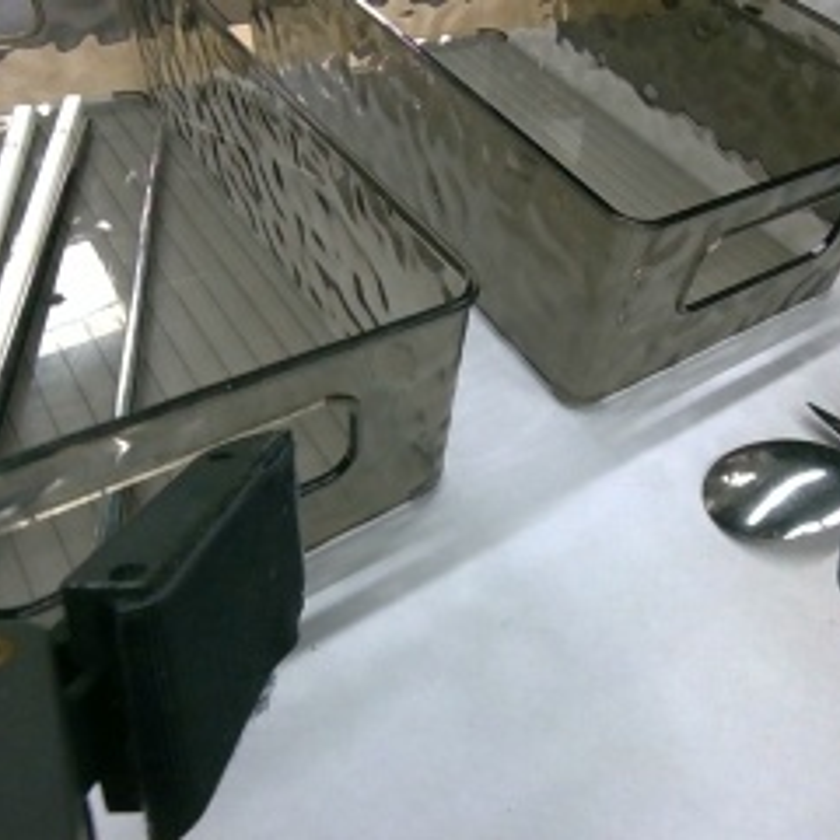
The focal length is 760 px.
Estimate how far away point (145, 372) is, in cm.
23.9
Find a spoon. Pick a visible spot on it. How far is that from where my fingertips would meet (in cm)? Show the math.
Where the fingertips would meet: at (578, 471), depth: about 11.4 cm
Spoon: at (775, 491), depth: about 24.2 cm
Ahead = object depth - fingertip depth = 24.2 - 11.4 = 12.8 cm
Right of the fingertips: about 7.4 cm
Down from the fingertips: about 1.5 cm
Distance = sqrt(ahead^2 + right^2 + down^2) = sqrt(12.8^2 + 7.4^2 + 1.5^2) = 14.9 cm
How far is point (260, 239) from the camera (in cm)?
28.9
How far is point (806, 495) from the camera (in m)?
0.242
